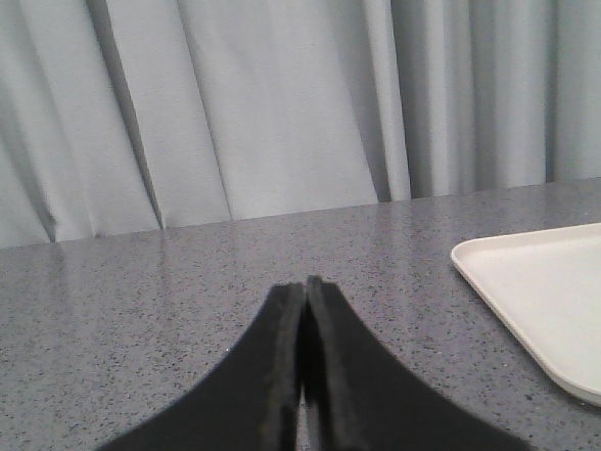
In the real scene, the surface at (x=419, y=82) and the surface at (x=314, y=198) are separated by 20 centimetres, point to point.
Comparing the surface at (x=527, y=96) and the surface at (x=319, y=446), the smaller distance from the camera belongs to the surface at (x=319, y=446).
The surface at (x=8, y=357) lies at roughly 38 centimetres from the camera.
The direct distance between the surface at (x=86, y=388) and the surface at (x=527, y=96) works out to 56 centimetres.
In this image, the depth of the surface at (x=85, y=141) is roughly 61 centimetres.
The vector from the surface at (x=85, y=141) to the surface at (x=319, y=446) has a length of 60 centimetres.
Looking at the surface at (x=314, y=198) and the surface at (x=86, y=388), the camera sits closer to the surface at (x=86, y=388).
The camera's distance to the surface at (x=419, y=82) comes out to 62 centimetres.
